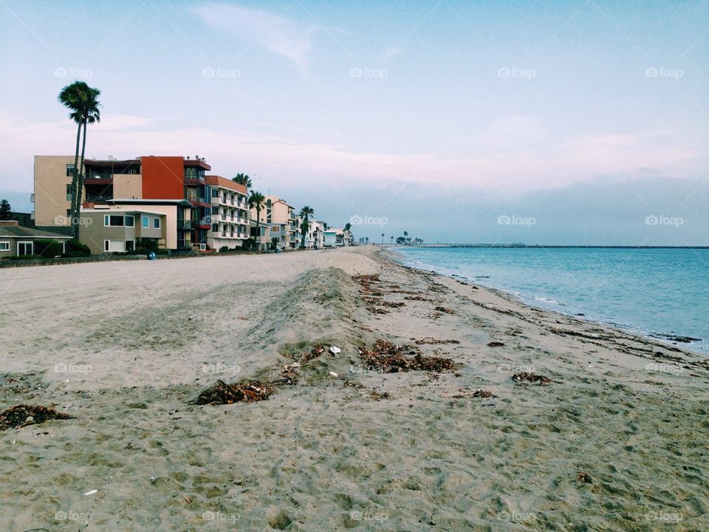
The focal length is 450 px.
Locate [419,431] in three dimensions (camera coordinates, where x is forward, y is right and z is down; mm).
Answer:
(6395, 925, 2373)

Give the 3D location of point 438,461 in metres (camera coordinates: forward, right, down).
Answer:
(5.56, 1.04, 2.43)

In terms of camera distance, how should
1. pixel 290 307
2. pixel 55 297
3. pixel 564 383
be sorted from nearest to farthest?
1. pixel 564 383
2. pixel 290 307
3. pixel 55 297

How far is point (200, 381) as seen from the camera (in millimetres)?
9039

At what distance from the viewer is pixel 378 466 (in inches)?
214

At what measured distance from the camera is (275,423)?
6746mm

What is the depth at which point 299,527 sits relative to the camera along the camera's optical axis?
166 inches

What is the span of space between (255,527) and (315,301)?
11.2 metres

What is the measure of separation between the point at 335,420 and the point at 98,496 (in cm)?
322

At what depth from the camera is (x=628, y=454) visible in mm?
5832

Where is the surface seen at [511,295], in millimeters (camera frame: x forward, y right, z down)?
(31625, 11108, 2117)

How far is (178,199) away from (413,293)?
63.7 m

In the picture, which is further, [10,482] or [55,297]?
[55,297]

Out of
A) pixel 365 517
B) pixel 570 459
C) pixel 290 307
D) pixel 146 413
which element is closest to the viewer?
pixel 365 517

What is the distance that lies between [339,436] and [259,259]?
5249 centimetres

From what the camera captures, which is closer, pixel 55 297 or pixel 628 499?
pixel 628 499

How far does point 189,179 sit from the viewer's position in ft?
256

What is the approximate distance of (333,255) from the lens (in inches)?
2283

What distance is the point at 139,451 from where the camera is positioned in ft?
18.9

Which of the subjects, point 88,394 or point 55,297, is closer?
point 88,394

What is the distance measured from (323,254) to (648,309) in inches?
1749

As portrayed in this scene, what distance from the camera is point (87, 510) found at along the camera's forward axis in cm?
441

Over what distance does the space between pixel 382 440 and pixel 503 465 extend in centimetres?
158
